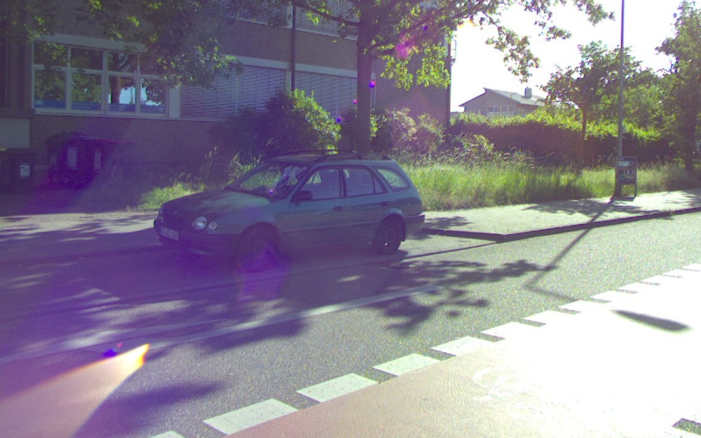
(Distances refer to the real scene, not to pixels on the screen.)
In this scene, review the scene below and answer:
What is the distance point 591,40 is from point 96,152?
19.1m

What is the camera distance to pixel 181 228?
7.58m

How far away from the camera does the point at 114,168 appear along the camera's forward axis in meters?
14.6

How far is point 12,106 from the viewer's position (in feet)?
46.9

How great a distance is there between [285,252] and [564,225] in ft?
21.4

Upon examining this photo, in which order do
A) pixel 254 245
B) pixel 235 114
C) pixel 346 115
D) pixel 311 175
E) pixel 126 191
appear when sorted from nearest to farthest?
1. pixel 254 245
2. pixel 311 175
3. pixel 126 191
4. pixel 235 114
5. pixel 346 115

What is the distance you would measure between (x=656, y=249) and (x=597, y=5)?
8925 mm

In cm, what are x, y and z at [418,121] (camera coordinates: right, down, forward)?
(328, -461, 3070)

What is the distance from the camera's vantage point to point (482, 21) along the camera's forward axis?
60.3 ft

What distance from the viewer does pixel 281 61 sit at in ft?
79.8

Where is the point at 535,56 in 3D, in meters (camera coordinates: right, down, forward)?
(5.54, -4.73, 18.83)

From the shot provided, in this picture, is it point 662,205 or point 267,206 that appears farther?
point 662,205

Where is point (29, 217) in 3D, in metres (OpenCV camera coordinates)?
(-5.43, -0.01, 10.15)

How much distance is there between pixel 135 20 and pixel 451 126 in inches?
940

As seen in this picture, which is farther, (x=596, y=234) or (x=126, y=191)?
(x=126, y=191)

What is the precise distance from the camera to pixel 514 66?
19192mm

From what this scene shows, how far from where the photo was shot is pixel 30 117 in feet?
48.4

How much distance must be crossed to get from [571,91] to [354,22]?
10890mm

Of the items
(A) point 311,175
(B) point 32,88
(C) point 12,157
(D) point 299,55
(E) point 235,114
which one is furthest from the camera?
(D) point 299,55

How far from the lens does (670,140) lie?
37875mm

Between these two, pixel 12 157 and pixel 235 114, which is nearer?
pixel 12 157

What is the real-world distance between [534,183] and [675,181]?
9.70m

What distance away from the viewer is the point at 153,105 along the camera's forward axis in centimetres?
2080
